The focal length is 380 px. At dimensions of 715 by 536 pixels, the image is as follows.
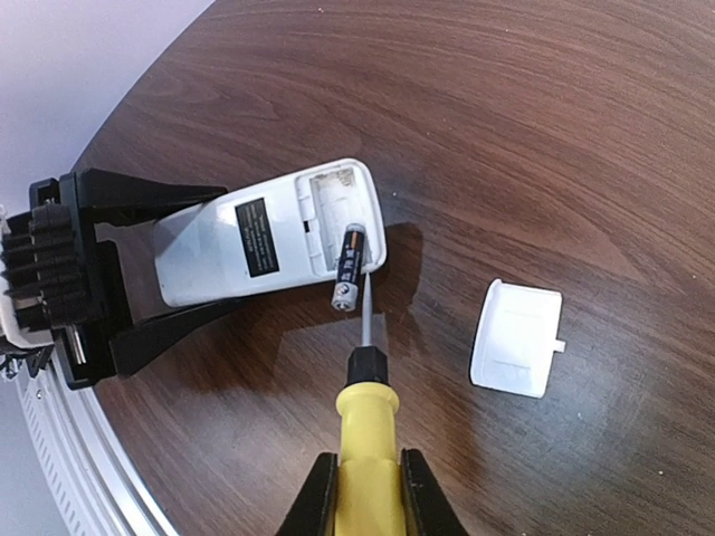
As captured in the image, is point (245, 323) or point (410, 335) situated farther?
point (245, 323)

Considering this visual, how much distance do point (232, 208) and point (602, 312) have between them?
0.607 ft

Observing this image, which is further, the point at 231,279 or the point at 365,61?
the point at 365,61

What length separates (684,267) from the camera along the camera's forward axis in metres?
0.14

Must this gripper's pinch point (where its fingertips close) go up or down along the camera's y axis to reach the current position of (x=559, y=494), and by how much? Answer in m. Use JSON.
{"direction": "down", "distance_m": 0.044}

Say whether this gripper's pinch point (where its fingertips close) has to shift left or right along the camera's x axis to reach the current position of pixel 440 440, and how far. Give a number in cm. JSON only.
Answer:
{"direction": "right", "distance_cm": 3.3}

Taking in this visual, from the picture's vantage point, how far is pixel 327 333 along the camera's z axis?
0.639ft

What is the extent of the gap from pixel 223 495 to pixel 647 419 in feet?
0.73

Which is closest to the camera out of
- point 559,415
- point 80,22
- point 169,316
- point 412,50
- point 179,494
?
point 559,415

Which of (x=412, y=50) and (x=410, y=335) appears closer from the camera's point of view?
(x=410, y=335)

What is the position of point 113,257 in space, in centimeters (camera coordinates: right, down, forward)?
(-14.2, -0.5, 18.4)

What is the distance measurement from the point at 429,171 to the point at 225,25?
0.39 meters

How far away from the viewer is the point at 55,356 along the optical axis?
0.29 meters

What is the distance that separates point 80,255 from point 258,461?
0.454 feet

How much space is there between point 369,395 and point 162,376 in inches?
7.42

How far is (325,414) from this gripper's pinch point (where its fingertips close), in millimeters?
92

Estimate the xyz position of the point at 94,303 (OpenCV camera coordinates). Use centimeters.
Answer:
(-12.1, 1.7, 14.1)

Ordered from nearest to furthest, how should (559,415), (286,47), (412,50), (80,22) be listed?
(559,415) → (412,50) → (286,47) → (80,22)

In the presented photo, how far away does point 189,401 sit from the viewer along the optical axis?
211 millimetres

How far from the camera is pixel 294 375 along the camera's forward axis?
7.60 inches

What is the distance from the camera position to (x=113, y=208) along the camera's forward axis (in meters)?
0.15

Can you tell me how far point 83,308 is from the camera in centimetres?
8.7

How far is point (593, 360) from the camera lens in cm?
14.4

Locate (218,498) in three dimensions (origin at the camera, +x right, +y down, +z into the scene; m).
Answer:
(-0.084, 0.135, 0.181)

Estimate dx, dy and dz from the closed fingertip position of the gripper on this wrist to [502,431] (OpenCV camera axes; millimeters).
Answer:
(59, 18, 56)

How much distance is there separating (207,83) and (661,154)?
40.3 centimetres

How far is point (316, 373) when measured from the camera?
0.19 metres
